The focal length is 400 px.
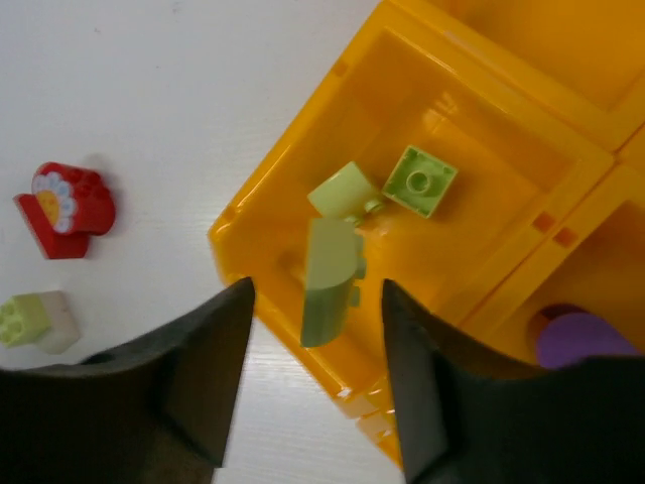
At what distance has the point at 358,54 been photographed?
177 millimetres

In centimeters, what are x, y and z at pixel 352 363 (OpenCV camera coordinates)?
(1.3, 7.2, 23.0)

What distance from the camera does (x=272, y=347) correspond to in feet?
0.903

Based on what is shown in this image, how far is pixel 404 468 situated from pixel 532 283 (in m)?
0.088

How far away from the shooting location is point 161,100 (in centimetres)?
30.8

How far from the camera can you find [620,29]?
20.9cm

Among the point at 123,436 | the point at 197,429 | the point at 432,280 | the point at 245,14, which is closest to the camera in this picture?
the point at 123,436

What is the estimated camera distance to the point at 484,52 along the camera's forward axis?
0.160 m

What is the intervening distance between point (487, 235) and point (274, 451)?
0.670 ft

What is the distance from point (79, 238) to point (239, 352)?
0.264 metres

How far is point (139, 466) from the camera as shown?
69 millimetres

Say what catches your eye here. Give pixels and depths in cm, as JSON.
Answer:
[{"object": "purple lego", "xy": [569, 338], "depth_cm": 18.7}, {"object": "orange-yellow tray", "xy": [253, 257], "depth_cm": 24.2}, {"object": "pale green lego", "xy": [333, 266], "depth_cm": 15.2}, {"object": "whitish-green brick", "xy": [35, 321], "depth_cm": 31.2}]

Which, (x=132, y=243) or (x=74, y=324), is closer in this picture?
(x=132, y=243)

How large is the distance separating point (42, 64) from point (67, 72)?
0.105ft

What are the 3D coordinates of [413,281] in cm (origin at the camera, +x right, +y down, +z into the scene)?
(5.1, 2.6, 24.3)

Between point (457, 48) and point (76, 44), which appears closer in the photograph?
point (457, 48)

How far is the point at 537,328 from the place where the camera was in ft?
0.661

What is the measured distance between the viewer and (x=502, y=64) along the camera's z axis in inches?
6.21
